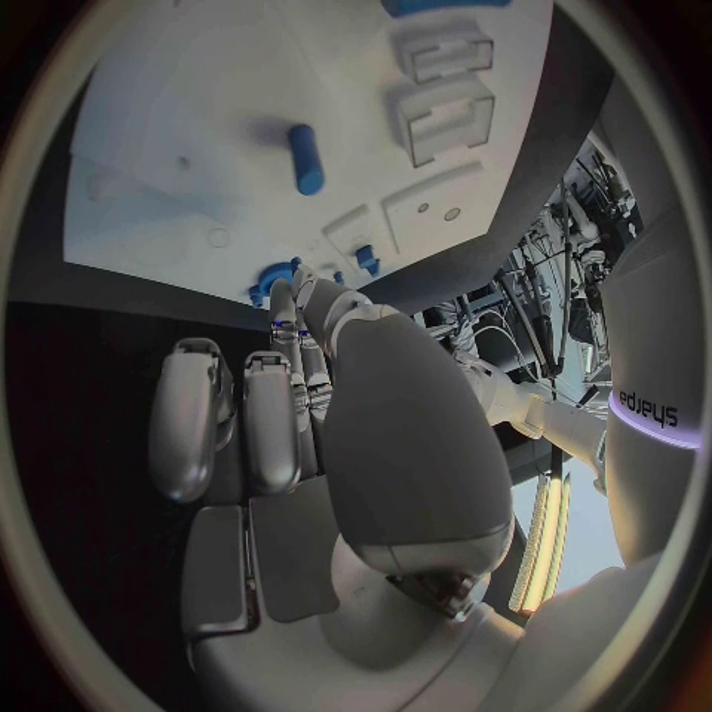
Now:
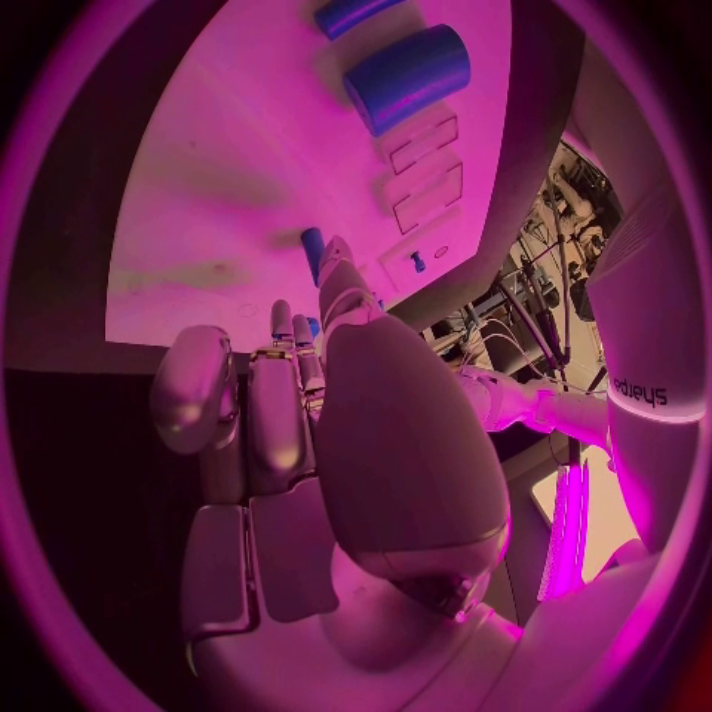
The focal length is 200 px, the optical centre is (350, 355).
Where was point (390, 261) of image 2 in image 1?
[395, 209]
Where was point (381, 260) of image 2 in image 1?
[385, 204]
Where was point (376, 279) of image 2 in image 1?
[375, 229]
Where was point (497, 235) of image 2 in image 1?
[511, 218]
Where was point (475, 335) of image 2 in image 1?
[466, 332]
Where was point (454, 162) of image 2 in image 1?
[485, 93]
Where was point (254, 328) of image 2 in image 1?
[227, 264]
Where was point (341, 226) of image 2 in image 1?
[342, 140]
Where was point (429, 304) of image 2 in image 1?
[428, 282]
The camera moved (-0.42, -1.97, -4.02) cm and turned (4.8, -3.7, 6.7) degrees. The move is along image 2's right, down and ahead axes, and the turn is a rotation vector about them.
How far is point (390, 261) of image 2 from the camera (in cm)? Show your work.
Same point in image 1: (395, 209)
Lens distortion: too large to triangulate
Depth by eye ≈ 23.3 cm
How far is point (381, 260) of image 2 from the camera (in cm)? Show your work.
Same point in image 1: (385, 204)
Lens distortion: too large to triangulate
Depth by eye ≈ 22.3 cm
